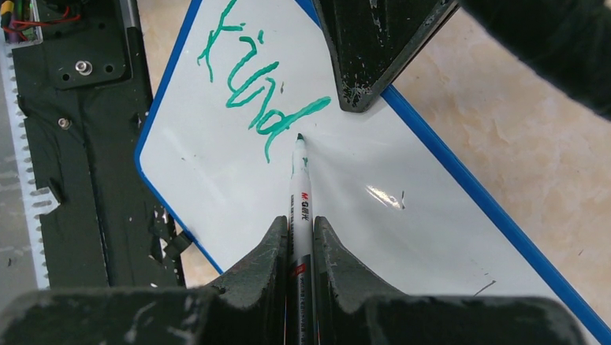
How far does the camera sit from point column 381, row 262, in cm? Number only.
18.9

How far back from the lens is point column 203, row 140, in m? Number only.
0.236

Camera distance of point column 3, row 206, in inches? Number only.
12.4

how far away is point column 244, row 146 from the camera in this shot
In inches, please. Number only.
8.5

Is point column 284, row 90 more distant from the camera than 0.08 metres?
Yes.

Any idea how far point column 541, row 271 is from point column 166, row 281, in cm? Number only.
29.1

